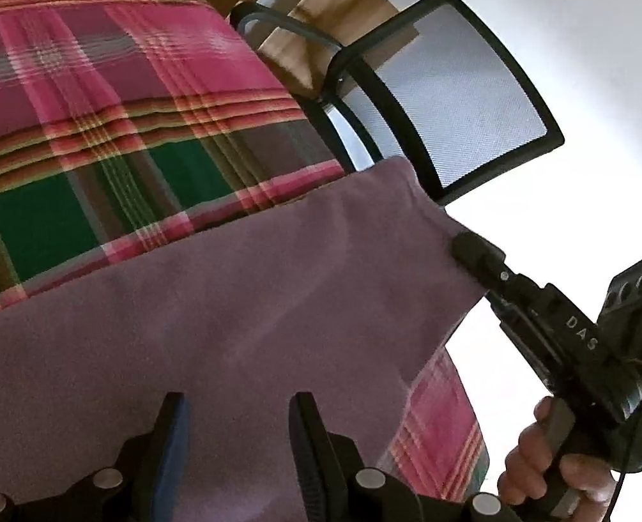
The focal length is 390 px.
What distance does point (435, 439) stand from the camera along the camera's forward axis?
230 millimetres

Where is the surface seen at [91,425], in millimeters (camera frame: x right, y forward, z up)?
(-70, 99, -51)

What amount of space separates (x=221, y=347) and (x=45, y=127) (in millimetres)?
126

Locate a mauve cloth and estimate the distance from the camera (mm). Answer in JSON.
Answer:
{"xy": [129, 363], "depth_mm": 117}

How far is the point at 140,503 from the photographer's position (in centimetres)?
6.2

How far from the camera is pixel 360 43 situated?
80.6 cm

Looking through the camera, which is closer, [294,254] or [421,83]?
[294,254]

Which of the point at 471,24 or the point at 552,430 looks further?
the point at 471,24

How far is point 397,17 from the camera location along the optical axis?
2.491ft

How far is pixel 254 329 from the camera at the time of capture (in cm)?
15.7

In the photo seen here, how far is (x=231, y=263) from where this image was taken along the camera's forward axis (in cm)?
16.2

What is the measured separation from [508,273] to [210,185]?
175 millimetres

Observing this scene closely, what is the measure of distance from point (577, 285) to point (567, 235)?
0.410ft

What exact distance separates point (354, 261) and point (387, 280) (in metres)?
0.023

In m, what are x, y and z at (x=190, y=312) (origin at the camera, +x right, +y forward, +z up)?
(-0.049, 0.140, -0.019)

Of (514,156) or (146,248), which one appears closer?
(146,248)

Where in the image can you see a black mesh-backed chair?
[456,100]

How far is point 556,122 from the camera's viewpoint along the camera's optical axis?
62.7 cm

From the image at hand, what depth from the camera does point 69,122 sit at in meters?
0.145
